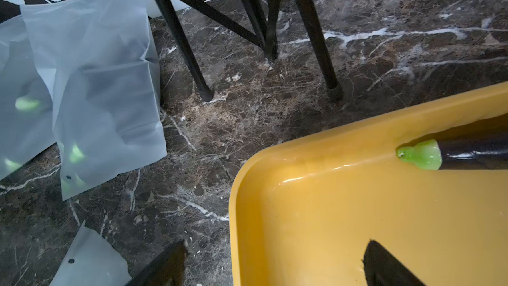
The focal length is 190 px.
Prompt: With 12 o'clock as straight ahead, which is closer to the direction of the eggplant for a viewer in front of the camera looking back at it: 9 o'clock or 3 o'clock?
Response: 9 o'clock

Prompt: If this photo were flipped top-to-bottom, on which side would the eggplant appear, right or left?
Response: right

